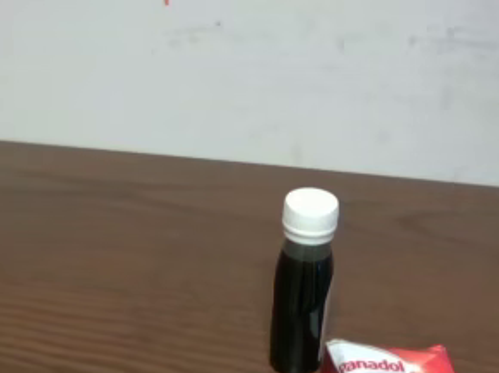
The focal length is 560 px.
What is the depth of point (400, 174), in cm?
59.7
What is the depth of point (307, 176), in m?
0.61
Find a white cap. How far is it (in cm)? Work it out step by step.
Position in the image: (308, 203)
Edge pixels: (310, 188), (310, 244)
Span in the image = 244 - 188 = 56 px
Physical span ≈ 3.2 cm
Depth = focal length * physical span / span in the image = 560 * 3.2 / 56 = 32.0 cm
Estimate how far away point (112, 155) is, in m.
0.65
